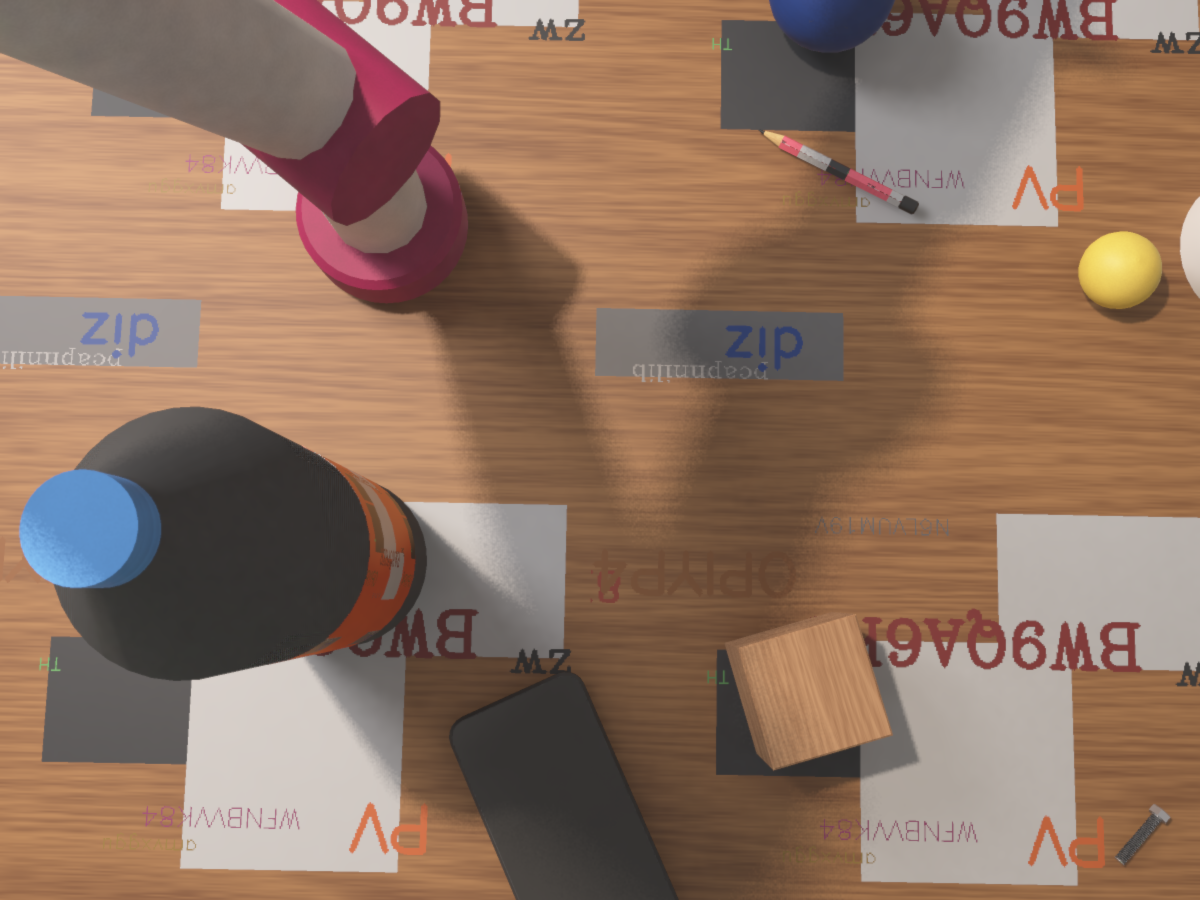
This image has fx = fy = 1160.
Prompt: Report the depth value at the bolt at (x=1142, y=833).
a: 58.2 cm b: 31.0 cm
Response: a: 58.2 cm

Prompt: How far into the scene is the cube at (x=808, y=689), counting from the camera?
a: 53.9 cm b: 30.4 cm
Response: a: 53.9 cm

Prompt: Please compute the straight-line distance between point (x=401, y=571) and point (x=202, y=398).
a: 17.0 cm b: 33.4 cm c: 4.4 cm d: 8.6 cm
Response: a: 17.0 cm

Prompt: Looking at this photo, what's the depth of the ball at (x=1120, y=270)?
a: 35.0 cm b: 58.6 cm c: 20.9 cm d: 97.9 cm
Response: b: 58.6 cm

